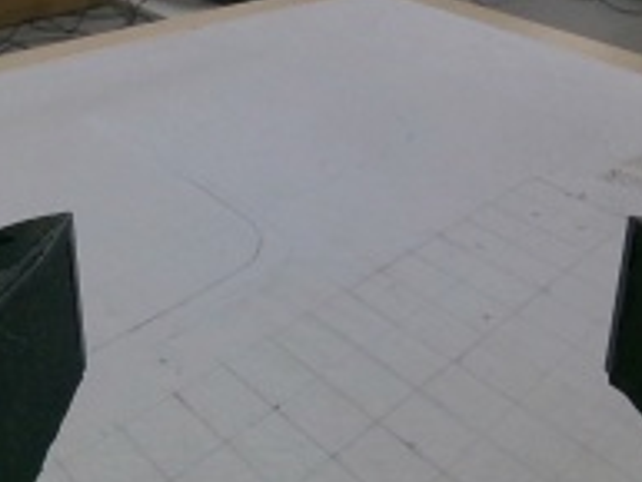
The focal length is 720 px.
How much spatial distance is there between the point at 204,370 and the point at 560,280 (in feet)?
0.472

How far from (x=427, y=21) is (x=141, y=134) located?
293 mm

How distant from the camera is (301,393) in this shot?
8.73 inches

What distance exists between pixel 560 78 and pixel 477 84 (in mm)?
63

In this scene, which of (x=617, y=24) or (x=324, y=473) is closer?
(x=324, y=473)

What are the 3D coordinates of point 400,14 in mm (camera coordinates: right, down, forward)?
(62, -178, 566)

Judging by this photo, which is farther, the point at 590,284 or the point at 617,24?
the point at 617,24

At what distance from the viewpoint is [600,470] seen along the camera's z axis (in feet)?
0.686

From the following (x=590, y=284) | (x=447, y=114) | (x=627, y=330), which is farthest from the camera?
(x=447, y=114)

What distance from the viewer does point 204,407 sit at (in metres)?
0.213

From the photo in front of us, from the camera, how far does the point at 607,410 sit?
22.9 cm

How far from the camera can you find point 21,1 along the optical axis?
2.160 m

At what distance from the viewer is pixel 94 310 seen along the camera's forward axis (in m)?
0.243

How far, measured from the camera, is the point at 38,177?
12.20 inches

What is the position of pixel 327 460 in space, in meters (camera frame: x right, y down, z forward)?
(0.002, 0.061, 0.202)

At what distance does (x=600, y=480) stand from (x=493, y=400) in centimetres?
3.6

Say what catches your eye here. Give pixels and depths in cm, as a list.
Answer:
- white gridded mat [370, 157]: 35.6 cm

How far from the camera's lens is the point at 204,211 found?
30.1cm
